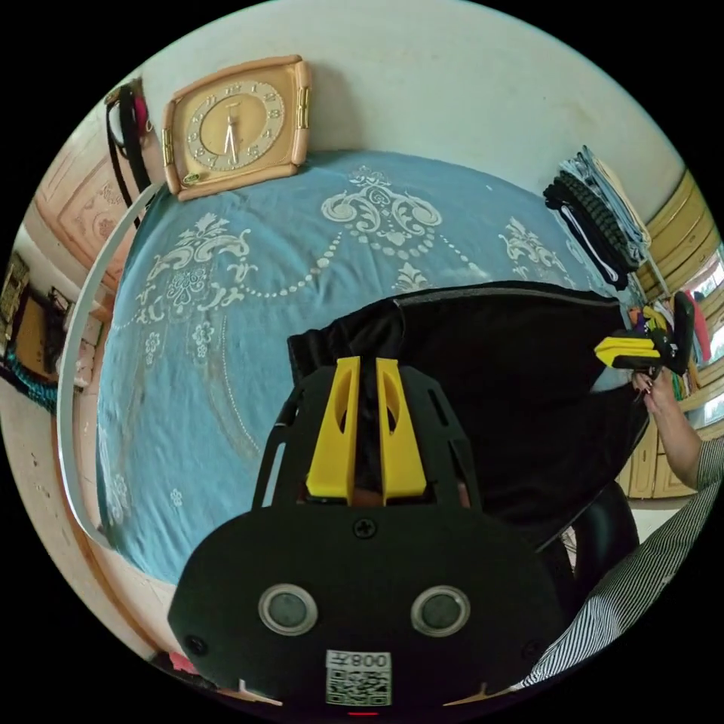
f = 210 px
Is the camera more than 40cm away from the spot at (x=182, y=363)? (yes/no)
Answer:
No.
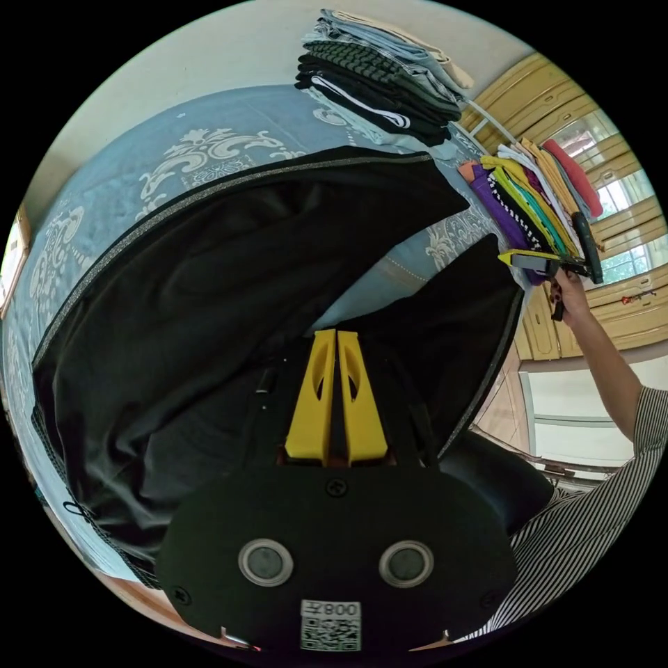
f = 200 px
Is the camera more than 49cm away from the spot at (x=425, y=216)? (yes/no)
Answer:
No.
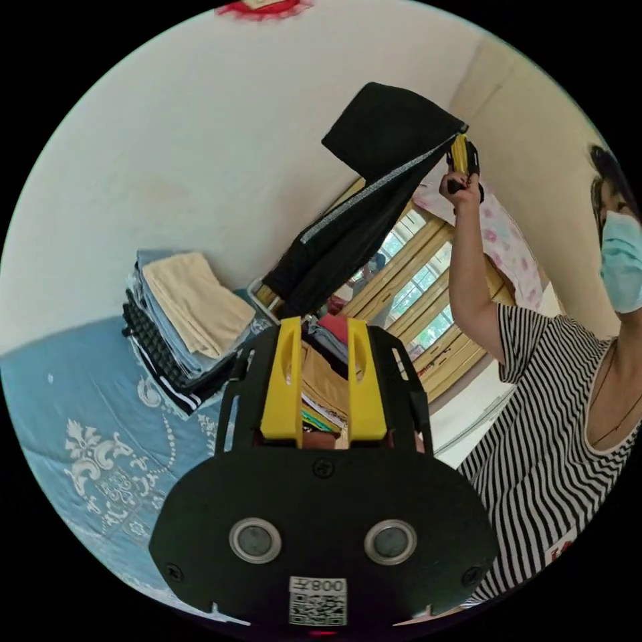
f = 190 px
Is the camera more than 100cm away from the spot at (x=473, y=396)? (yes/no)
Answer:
Yes.
